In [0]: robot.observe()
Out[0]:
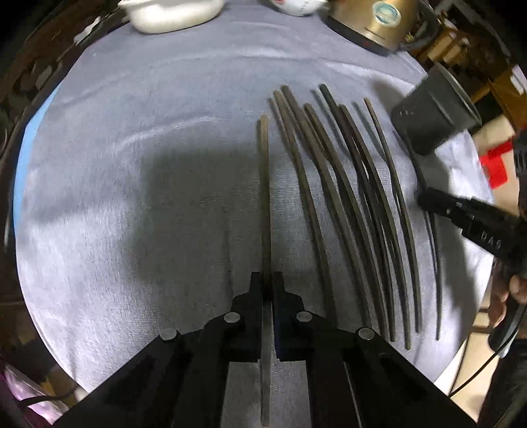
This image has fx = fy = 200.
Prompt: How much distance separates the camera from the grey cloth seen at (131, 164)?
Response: 12.3 cm

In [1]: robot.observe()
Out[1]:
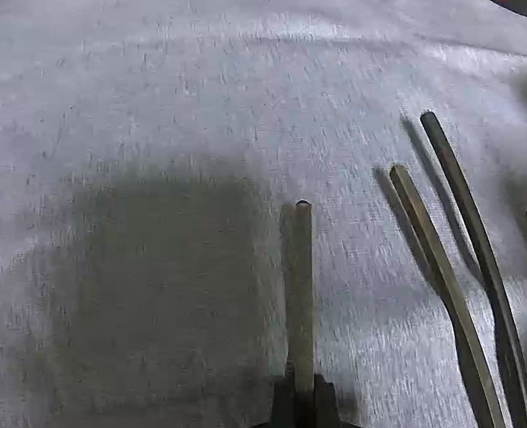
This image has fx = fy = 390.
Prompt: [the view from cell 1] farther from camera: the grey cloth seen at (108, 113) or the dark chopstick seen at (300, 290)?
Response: the grey cloth

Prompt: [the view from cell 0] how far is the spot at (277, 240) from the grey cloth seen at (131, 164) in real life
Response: 12.2 cm

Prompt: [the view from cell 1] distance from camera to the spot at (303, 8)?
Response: 21.8 cm

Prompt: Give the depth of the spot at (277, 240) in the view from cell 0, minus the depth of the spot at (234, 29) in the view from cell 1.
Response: -7.1 cm

